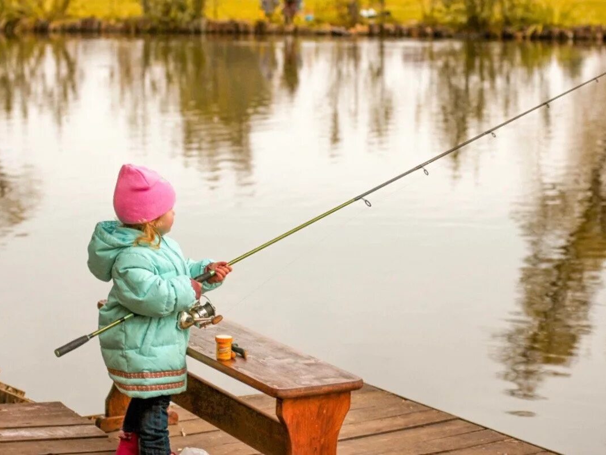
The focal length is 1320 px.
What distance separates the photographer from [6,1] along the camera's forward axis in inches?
1515

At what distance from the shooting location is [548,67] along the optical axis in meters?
24.4

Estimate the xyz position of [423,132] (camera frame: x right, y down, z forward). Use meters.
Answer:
(1.46, -1.15, 15.97)

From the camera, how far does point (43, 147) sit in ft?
48.5

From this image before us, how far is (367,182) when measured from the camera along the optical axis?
12.1 meters

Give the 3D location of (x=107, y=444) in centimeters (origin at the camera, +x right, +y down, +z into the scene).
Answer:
(-69, 77, 465)

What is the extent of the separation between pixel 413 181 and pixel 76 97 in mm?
9061

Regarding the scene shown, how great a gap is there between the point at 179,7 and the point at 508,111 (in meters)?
21.4

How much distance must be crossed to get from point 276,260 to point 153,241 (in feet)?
15.7

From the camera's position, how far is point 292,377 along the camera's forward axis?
4.09m

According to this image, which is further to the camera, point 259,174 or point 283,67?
point 283,67

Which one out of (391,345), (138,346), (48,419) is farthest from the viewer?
(391,345)

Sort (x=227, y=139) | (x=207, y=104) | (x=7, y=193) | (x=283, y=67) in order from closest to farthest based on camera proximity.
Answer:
(x=7, y=193) < (x=227, y=139) < (x=207, y=104) < (x=283, y=67)

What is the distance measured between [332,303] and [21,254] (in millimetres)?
2526

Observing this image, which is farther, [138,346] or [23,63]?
[23,63]

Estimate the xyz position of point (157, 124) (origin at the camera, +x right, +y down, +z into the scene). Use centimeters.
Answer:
(-183, -129, 1661)

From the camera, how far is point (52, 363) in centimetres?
662

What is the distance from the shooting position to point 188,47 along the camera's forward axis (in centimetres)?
3214

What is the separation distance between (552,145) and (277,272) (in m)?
7.21

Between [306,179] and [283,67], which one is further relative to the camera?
[283,67]

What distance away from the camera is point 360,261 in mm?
8808

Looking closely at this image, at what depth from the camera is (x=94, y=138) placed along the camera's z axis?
15.3m

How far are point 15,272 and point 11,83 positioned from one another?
1445cm
